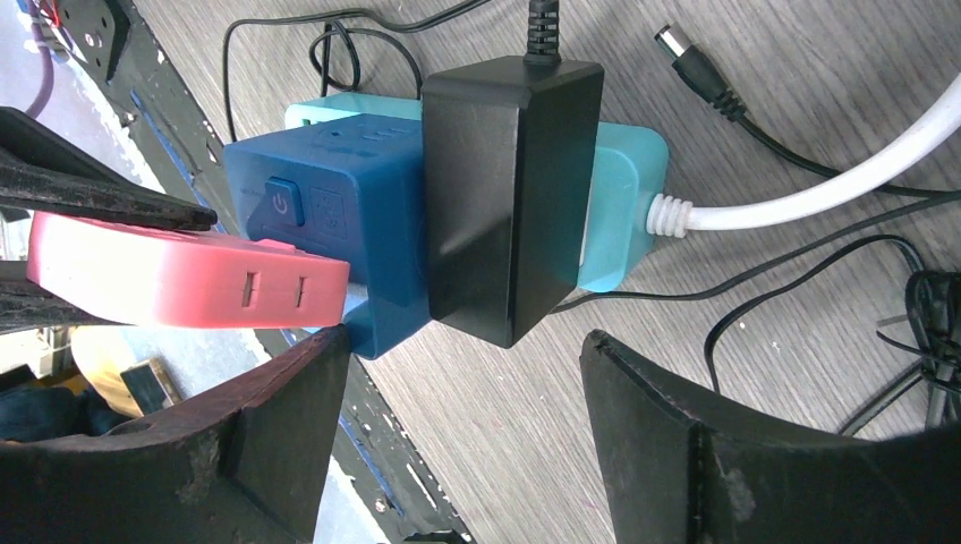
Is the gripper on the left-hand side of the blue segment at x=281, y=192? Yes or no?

No.

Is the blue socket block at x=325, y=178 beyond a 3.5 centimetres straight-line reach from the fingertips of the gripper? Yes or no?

Yes.

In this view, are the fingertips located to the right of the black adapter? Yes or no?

No.

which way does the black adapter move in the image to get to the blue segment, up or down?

down

